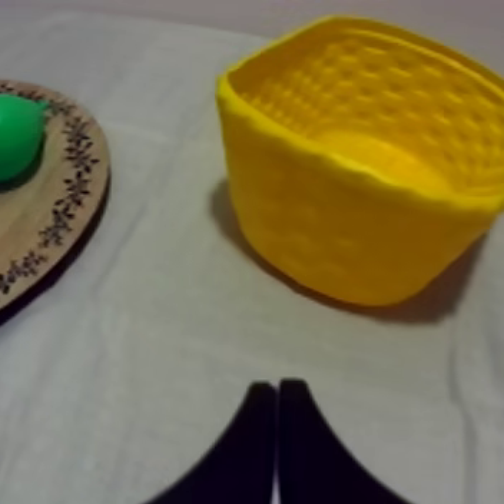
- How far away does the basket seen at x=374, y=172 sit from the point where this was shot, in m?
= 0.261
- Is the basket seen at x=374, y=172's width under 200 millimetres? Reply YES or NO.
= YES
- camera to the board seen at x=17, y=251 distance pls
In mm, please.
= 314
